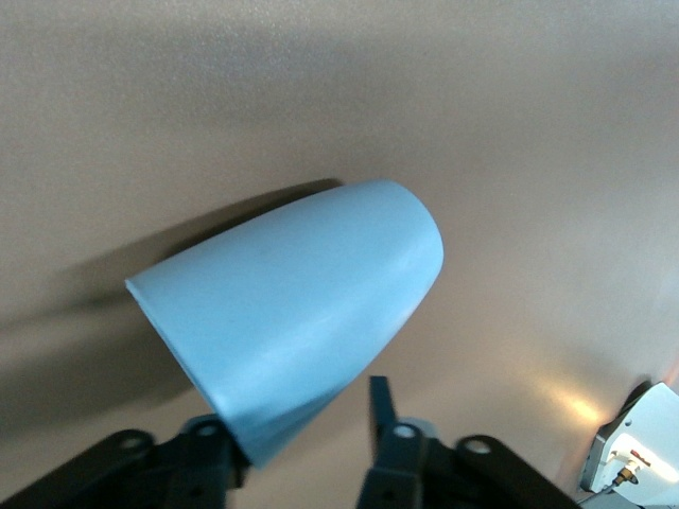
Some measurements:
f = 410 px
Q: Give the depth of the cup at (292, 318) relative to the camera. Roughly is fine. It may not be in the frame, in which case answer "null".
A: 5 in
